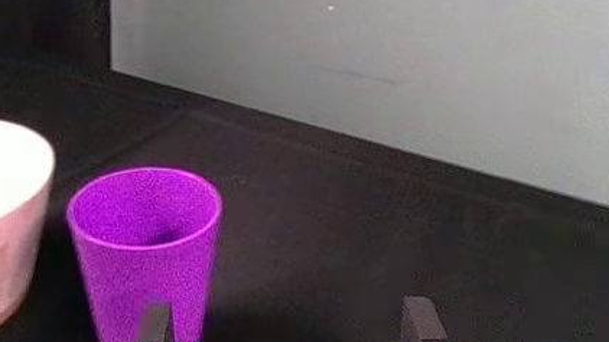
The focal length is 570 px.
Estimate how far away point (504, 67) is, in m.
0.704
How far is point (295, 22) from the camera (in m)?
0.831
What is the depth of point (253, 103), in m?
0.916
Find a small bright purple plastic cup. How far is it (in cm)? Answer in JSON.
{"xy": [142, 222], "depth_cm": 27.4}
